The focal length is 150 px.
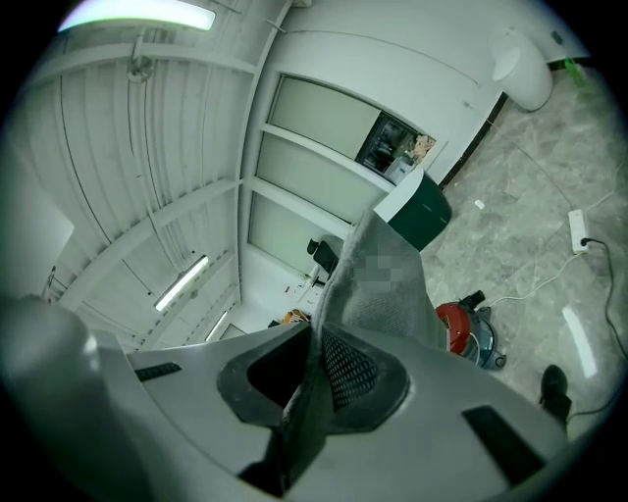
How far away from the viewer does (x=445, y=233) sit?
1142 mm

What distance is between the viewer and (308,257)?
10.529 feet

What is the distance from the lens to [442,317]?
474 mm

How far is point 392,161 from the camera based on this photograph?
5.460 feet

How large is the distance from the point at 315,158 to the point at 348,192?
0.696 meters

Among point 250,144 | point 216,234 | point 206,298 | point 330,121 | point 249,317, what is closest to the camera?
point 330,121

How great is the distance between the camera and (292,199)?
7.622 ft

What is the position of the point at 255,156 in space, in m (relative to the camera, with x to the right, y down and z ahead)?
(-0.938, -1.553, 2.095)

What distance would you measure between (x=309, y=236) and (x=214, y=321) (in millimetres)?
3918

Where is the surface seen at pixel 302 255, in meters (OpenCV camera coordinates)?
(-0.235, 0.078, 3.241)

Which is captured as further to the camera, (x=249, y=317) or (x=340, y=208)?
(x=249, y=317)

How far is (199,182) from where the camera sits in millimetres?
1720

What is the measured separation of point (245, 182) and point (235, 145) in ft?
2.228

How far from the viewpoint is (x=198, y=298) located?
2999 mm

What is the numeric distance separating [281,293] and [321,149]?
371.5 centimetres

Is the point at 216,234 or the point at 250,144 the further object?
the point at 216,234

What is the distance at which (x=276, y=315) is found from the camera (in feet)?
17.652
